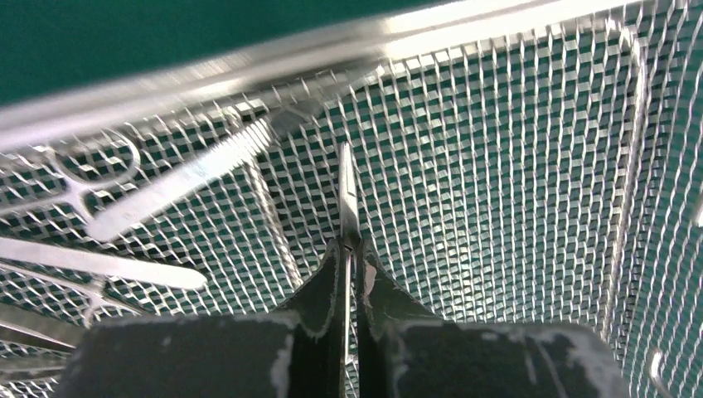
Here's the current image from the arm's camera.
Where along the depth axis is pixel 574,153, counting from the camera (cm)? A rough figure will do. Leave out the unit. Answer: 14
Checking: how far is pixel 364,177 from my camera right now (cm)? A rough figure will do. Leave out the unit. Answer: 14
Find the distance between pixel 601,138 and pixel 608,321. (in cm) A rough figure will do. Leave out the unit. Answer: 11
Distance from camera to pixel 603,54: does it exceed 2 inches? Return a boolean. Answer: true
